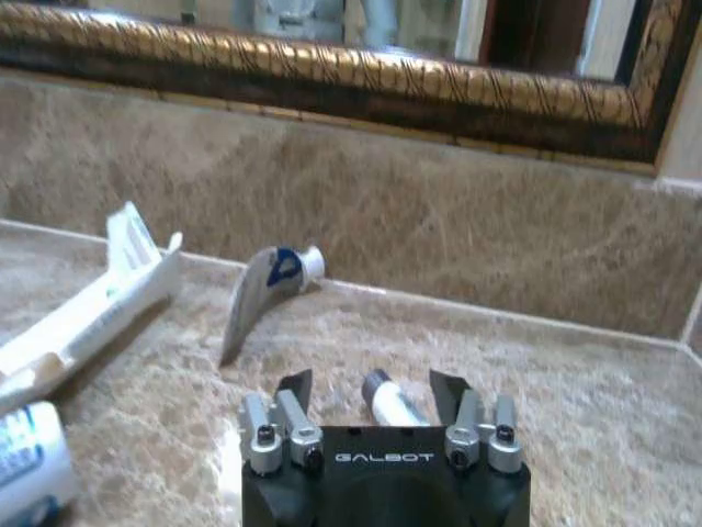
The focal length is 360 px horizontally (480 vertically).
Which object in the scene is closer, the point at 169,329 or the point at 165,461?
the point at 165,461

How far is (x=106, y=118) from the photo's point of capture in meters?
0.374

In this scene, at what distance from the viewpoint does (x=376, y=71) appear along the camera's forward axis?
321 millimetres

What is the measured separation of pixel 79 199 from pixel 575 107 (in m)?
0.515

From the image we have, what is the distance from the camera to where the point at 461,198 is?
1.165 ft

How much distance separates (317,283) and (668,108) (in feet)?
1.136

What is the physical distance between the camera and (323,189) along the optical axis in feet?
1.208

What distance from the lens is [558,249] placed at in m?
0.358

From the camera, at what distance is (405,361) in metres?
0.298

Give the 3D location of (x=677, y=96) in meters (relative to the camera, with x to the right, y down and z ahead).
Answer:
(0.284, -0.117, 0.314)

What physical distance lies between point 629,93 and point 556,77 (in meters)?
0.060

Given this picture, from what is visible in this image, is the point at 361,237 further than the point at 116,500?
Yes

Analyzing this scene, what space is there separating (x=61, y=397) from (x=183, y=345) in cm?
7.8

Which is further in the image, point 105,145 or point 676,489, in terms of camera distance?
point 105,145

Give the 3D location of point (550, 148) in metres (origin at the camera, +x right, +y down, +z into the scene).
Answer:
(0.185, -0.088, 0.338)

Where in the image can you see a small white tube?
(392, 404)

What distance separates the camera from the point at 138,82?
1.191 ft

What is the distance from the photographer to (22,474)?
15.3cm
